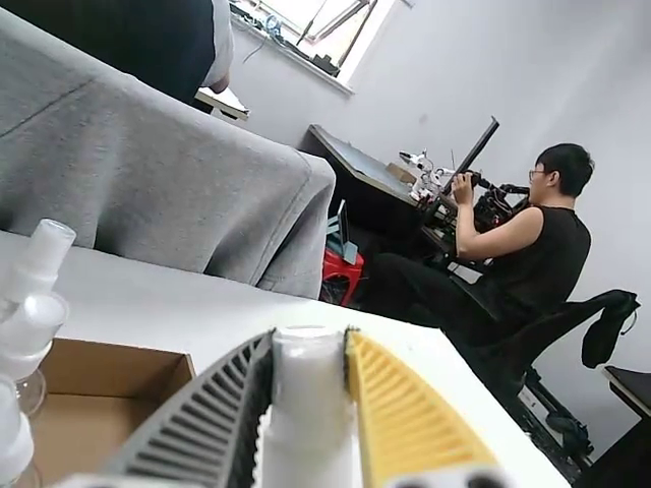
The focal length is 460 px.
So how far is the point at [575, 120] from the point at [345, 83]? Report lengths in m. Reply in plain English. Somewhere around 1.49 metres.
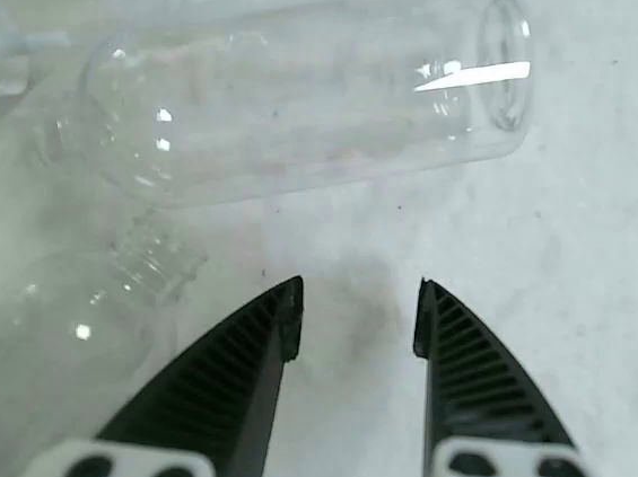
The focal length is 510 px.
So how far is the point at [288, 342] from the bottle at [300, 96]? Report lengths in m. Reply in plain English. Somewhere around 0.07 metres.
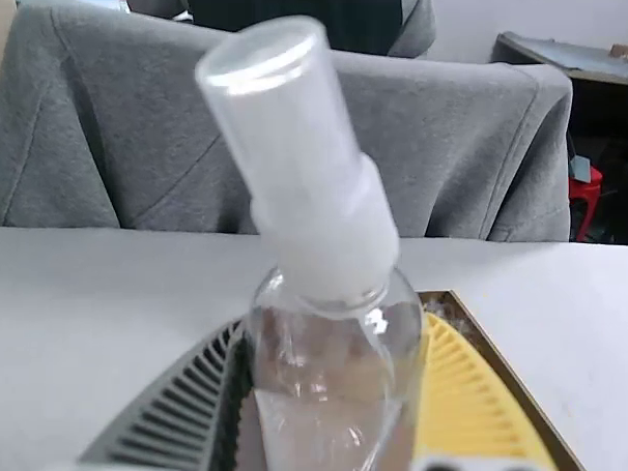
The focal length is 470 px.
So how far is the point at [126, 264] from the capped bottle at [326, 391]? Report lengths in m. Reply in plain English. Somewhere around 0.30 metres.
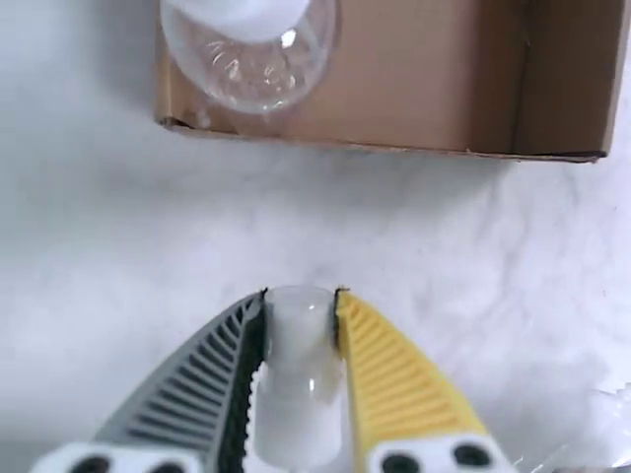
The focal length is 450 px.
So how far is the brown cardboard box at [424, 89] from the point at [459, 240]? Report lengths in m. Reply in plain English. Somewhere around 0.07 metres.
